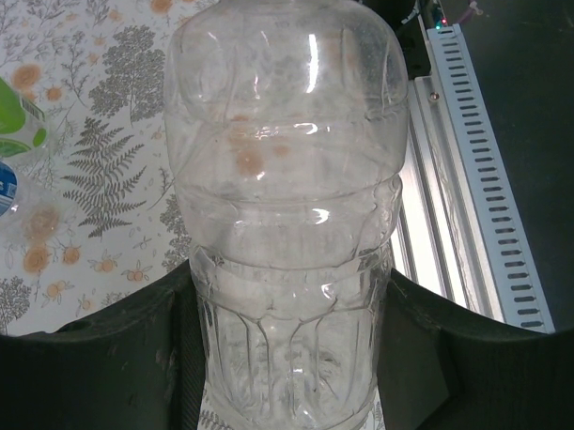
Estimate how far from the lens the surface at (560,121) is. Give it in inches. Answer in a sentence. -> The surface at (560,121) appears at a camera distance of 15.3 in.
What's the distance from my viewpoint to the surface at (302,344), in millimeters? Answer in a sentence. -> The camera sees the surface at (302,344) at a depth of 92 mm.
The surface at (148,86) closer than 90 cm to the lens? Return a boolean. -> True
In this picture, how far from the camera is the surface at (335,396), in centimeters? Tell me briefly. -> The depth of the surface at (335,396) is 10.7 cm.
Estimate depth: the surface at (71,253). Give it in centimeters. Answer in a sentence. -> The estimated depth of the surface at (71,253) from the camera is 38.9 cm.
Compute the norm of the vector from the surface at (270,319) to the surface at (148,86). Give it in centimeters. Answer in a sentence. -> The Euclidean distance from the surface at (270,319) to the surface at (148,86) measures 44.2 cm.
